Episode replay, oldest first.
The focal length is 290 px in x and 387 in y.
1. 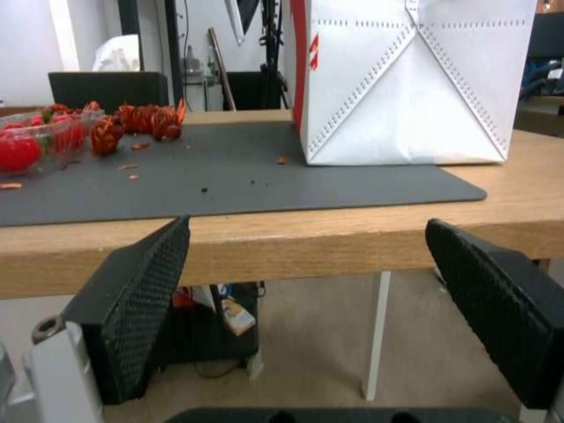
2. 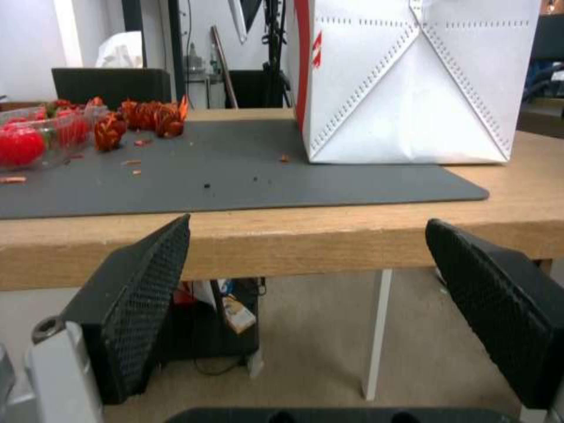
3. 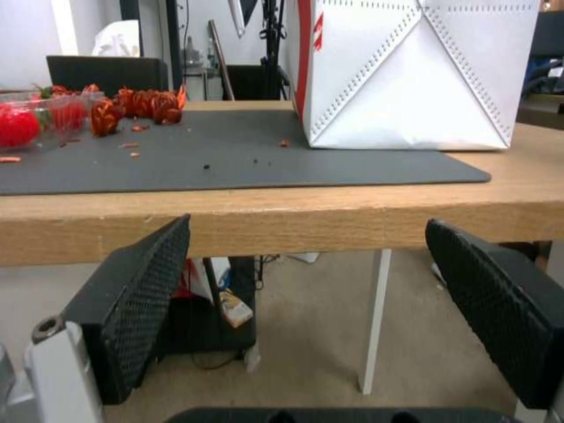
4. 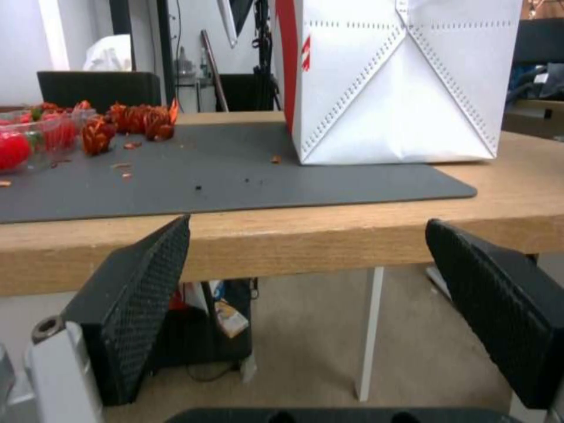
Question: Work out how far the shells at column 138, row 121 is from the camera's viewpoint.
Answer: Close to 18.0 inches.

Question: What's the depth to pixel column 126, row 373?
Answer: Pixel column 126, row 373 sits about 2.9 inches away.

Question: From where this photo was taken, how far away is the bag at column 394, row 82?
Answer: Maybe 10.3 inches.

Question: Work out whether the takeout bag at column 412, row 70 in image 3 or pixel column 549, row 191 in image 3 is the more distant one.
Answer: My answer is the takeout bag at column 412, row 70 in image 3.

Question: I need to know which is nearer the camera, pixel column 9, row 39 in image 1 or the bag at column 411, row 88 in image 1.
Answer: The bag at column 411, row 88 in image 1 is nearer the lens.

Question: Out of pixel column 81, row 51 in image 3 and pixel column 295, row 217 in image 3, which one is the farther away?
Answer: Pixel column 81, row 51 in image 3 is the farther one.

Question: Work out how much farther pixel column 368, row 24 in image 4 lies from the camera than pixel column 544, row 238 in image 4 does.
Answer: Pixel column 368, row 24 in image 4 is 3.1 inches farther back.

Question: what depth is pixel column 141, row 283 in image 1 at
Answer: Its depth is about 3.2 inches.

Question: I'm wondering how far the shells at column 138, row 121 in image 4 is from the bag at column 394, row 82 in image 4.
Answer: Around 15.4 inches, point to point.

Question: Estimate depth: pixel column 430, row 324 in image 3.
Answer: The camera is 50.7 inches from pixel column 430, row 324 in image 3.

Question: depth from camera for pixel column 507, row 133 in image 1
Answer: 10.5 inches from the camera.

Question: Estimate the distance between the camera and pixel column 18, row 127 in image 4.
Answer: 9.8 inches from the camera.

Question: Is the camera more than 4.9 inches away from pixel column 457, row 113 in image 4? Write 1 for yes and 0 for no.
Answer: 1

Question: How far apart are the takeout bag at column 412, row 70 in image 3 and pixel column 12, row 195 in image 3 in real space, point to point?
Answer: About 12.2 inches apart.

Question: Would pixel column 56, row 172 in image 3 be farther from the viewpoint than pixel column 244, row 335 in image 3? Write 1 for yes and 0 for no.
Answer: 0

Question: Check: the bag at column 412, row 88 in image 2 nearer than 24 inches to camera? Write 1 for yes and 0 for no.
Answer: 1

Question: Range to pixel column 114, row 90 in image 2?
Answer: The depth is 25.5 inches.

